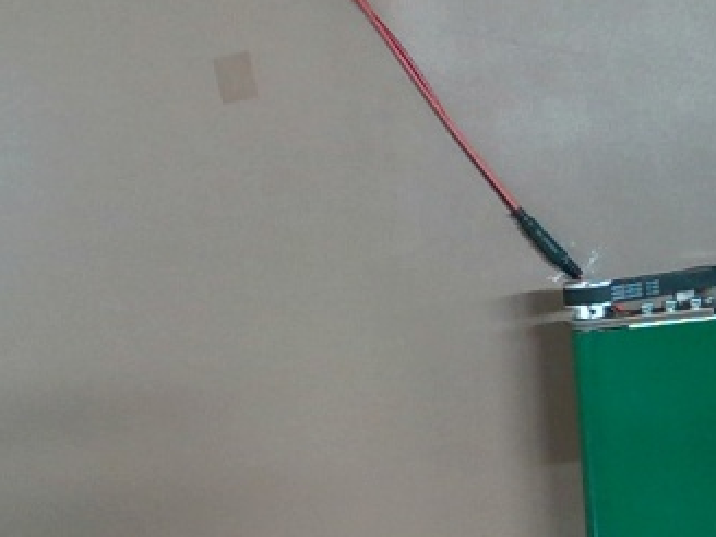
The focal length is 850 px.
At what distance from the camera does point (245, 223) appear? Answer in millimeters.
556mm from the camera.

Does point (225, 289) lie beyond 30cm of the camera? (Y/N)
Y

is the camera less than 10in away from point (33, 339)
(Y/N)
N

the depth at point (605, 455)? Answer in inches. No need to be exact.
Maybe 20in.

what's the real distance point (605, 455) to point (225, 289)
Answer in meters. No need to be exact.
Just about 0.26m.

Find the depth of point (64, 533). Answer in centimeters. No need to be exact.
Estimated at 56cm.

